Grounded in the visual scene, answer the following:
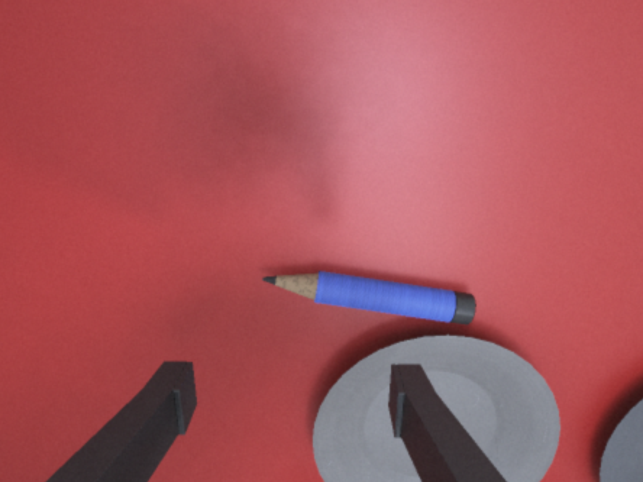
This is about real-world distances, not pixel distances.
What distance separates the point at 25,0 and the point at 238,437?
11.06 inches

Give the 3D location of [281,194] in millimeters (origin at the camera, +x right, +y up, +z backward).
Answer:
(-23, 26, -258)

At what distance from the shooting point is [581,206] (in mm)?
259

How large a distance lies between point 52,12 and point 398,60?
17.4 cm

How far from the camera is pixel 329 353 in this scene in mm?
289

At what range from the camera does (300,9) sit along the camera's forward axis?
0.23m

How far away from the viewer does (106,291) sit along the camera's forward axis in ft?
0.91

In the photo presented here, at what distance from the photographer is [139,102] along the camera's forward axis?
9.60 inches

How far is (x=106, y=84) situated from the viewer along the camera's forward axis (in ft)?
0.79

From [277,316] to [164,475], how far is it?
0.15 meters

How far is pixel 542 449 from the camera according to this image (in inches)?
11.42

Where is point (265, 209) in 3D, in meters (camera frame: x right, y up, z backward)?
(-0.032, 0.018, -0.261)

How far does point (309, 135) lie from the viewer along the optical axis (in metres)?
0.25
